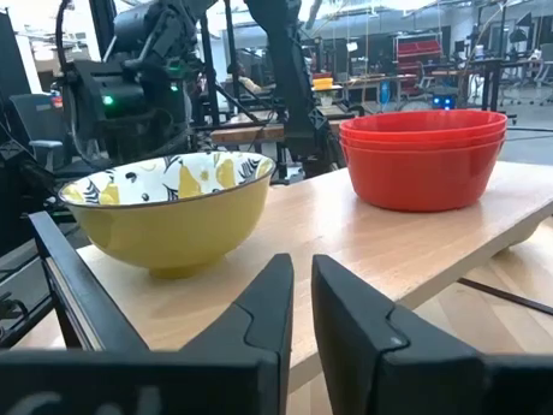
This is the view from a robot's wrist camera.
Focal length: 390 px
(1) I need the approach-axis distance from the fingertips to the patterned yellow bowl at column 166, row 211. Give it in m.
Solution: 0.066m more.
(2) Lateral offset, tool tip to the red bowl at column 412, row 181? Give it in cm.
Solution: It's 9.0cm to the right.
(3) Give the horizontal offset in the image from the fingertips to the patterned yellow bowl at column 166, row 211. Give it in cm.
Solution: Just about 5.4cm to the left.
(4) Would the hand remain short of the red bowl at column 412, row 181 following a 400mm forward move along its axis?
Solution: no
